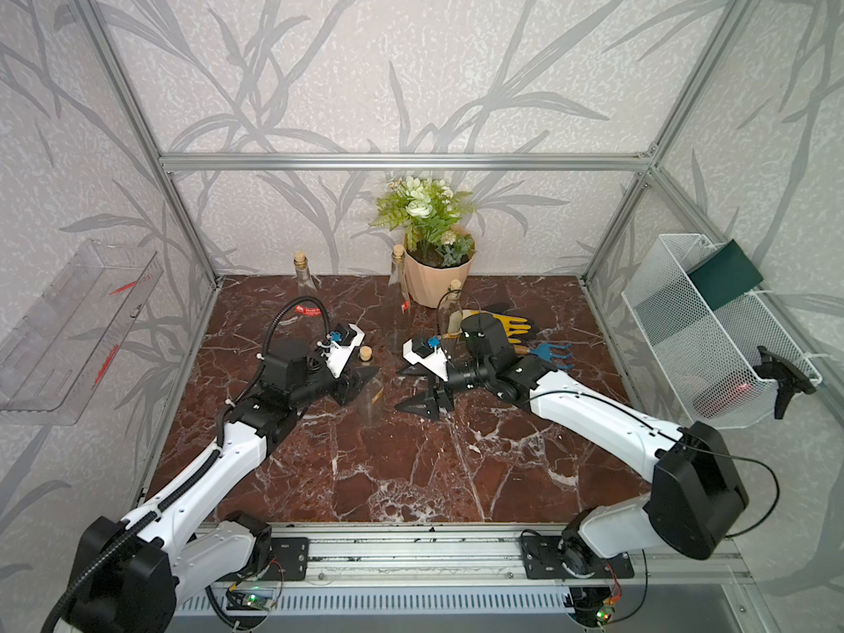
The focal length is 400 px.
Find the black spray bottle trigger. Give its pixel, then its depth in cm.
(792, 379), 55.2 cm
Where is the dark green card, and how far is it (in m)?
(724, 275), 0.739 m
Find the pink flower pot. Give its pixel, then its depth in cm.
(428, 285), 105.7 cm
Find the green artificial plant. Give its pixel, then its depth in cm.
(430, 213), 96.4 cm
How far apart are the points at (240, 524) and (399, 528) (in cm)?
32.4
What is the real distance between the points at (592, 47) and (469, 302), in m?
0.65
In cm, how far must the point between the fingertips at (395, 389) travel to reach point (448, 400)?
11.1
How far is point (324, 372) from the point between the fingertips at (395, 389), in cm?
14.3
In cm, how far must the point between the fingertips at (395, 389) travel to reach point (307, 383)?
17.2
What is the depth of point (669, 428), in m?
0.47
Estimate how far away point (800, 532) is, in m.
0.65
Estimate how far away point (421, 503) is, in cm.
81.9
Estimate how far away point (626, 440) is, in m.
0.47
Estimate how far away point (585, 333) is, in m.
1.09
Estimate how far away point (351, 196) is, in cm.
106.7
